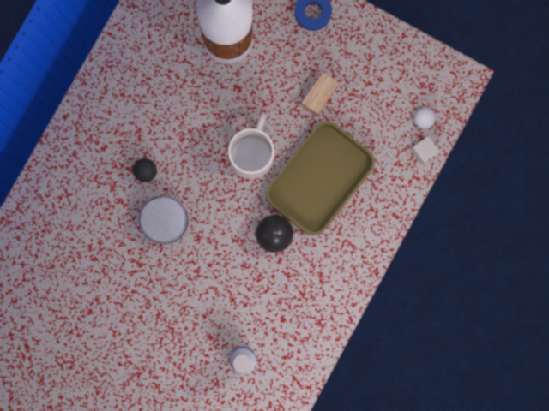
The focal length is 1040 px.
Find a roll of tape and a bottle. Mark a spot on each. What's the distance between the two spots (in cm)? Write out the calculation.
Roll of tape: pixel (313, 22), depth ~ 184.9 cm
Bottle: pixel (243, 360), depth ~ 171.3 cm
Gap in the image plane ~ 59.7 cm
Depth gap = 184.9 - 171.3 = 13.6 cm
Distance = sqrt(gap in the image plane**2 + depth gap**2) = sqrt(59.7**2 + 13.6**2) = 61.2 cm
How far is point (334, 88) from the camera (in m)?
1.83
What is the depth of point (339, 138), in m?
1.85
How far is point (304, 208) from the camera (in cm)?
184.2
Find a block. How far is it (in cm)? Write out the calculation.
Location: (425, 150)
Opposite edges: (416, 156), (433, 144)
Size in the image = sqrt((433 - 416)**2 + (156 - 144)**2) = 21 px
True size ~ 3.8 cm
Distance = focal length * true size / size in the image = 1040 * 3.8 / 21 = 188.2 cm
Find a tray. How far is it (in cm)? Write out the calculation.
Location: (320, 178)
Opposite edges: (288, 218), (353, 138)
Size in the image = sqrt((353 - 288)**2 + (218 - 138)**2) = 103 px
True size ~ 18.4 cm
Distance = focal length * true size / size in the image = 1040 * 18.4 / 103 = 185.8 cm
